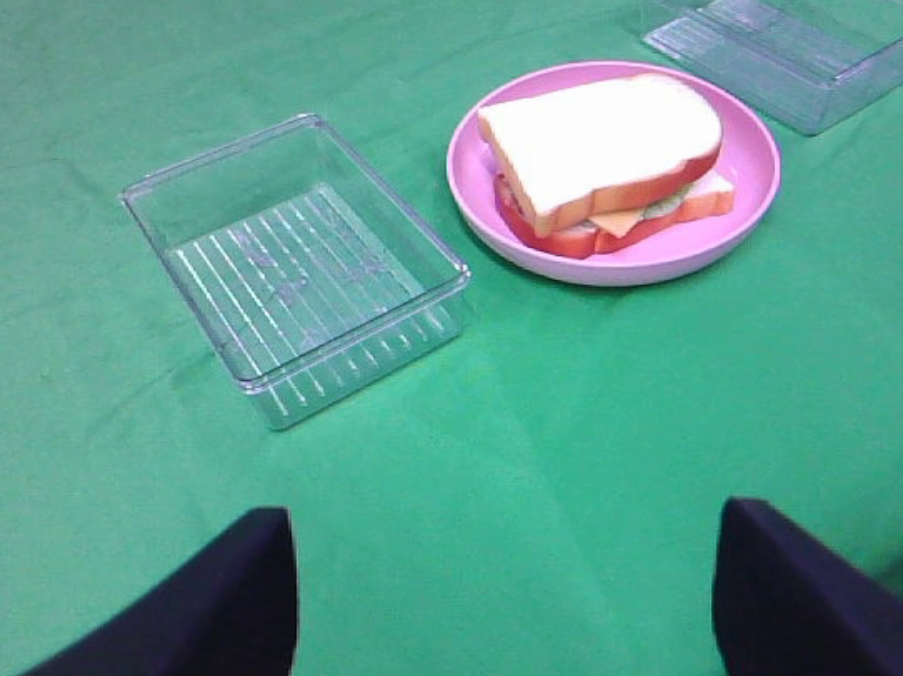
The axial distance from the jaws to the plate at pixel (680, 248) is 38.7 centimetres.
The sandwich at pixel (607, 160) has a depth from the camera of 49.0 centimetres.
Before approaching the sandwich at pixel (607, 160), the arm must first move 6.9 centimetres right and 0.1 centimetres up.
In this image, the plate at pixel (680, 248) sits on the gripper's right.
